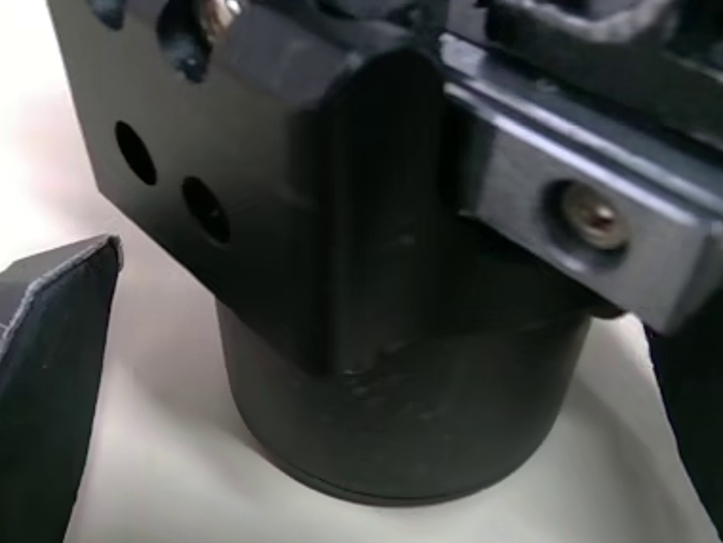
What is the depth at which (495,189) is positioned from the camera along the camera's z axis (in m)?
0.057

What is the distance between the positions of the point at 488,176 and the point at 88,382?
0.192 ft

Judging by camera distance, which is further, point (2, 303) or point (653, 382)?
point (653, 382)

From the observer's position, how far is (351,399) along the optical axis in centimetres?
7.9

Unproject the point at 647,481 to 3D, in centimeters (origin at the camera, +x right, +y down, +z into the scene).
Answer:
(3.5, 2.5, 9.5)

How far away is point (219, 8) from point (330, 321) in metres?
0.026

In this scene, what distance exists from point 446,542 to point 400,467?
0.011 meters

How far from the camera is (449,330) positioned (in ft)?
0.230

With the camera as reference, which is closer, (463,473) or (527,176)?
(527,176)

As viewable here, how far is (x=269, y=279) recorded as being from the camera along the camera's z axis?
0.062 meters

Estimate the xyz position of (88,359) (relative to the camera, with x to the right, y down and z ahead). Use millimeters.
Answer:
(-33, 11, 90)

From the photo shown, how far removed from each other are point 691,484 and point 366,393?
0.044 m

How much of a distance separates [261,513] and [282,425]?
0.039 feet

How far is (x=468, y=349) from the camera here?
7.6 centimetres

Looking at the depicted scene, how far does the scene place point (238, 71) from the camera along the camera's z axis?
0.170 ft

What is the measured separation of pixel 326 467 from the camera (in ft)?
0.298

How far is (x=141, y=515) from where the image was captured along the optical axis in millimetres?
91

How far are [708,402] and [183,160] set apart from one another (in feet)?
0.200

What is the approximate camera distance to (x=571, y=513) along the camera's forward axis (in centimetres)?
9.3

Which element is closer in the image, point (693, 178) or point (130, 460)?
point (693, 178)

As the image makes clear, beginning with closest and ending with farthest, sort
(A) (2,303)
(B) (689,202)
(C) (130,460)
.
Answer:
1. (B) (689,202)
2. (A) (2,303)
3. (C) (130,460)

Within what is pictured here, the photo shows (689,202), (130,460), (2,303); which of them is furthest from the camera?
(130,460)

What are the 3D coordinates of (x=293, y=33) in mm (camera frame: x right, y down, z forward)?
(-5, -16, 50)
